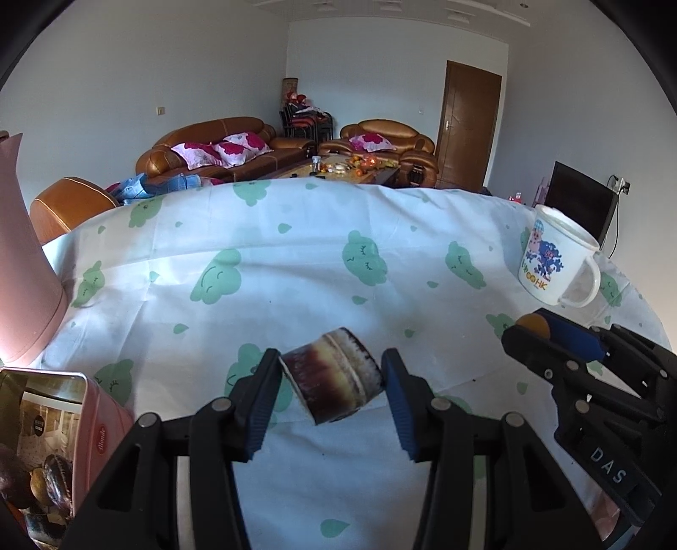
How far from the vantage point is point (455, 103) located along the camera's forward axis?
9.241ft

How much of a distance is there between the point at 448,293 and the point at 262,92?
415.6cm

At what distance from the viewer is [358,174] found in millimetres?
1683

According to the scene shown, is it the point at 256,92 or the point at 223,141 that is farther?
the point at 256,92

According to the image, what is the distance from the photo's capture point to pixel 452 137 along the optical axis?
3166 mm

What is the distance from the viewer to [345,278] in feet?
0.786

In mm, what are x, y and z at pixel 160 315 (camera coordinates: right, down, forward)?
(-149, 23, 191)

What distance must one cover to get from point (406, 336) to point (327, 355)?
0.356ft

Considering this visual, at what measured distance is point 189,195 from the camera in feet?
0.823

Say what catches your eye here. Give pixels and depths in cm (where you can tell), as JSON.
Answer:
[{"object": "open pink tin", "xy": [99, 427]}, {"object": "desk", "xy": [296, 270], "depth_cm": 23.9}]

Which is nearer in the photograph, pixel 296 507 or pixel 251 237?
pixel 296 507

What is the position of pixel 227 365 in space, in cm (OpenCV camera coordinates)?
(-7.1, 5.2, 16.2)

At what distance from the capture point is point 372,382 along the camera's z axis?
0.098m

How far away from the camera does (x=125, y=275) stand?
0.213 metres

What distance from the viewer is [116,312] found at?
0.599 feet

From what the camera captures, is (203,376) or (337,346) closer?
(337,346)

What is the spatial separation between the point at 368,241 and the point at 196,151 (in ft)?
7.382

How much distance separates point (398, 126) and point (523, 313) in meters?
3.721
